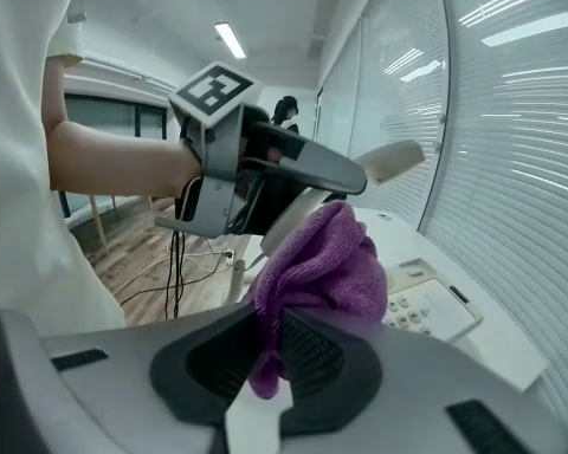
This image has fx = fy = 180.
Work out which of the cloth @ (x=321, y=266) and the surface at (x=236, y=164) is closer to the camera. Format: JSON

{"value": "cloth @ (x=321, y=266)"}

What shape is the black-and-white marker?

Square

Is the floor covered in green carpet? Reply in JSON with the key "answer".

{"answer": "no"}

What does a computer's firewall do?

Filters network traffic

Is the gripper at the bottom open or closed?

The gripper is closed on a purple cloth.

